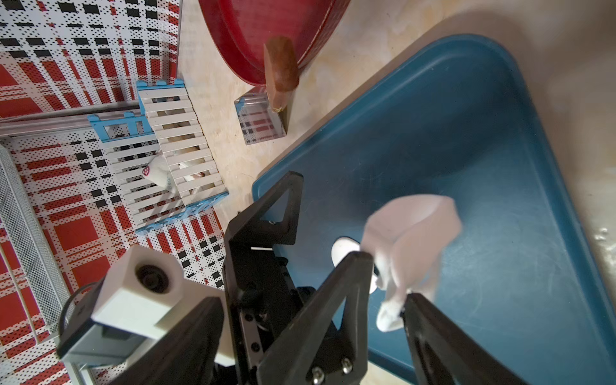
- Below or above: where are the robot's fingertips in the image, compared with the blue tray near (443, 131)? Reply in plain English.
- The robot's fingertips appear below the blue tray near (443, 131) in the image.
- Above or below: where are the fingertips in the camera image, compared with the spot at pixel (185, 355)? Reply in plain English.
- The fingertips appear above the spot at pixel (185, 355) in the camera image.
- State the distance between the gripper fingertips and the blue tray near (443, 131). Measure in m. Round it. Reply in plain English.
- Distance from the fingertips to the blue tray: 0.13 metres.
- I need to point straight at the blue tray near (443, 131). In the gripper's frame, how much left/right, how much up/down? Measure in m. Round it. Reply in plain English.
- Move the gripper 0.09 metres to the right and 0.06 metres up.
